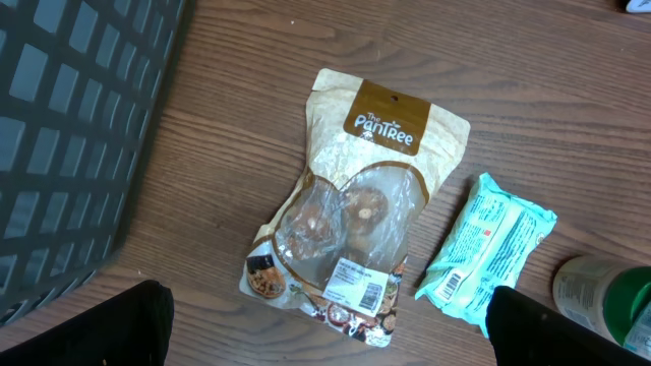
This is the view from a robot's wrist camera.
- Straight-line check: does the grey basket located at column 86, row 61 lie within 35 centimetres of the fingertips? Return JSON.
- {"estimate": true}
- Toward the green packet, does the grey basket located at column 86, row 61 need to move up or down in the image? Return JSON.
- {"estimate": "down"}
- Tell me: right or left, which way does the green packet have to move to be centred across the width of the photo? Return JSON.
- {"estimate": "left"}
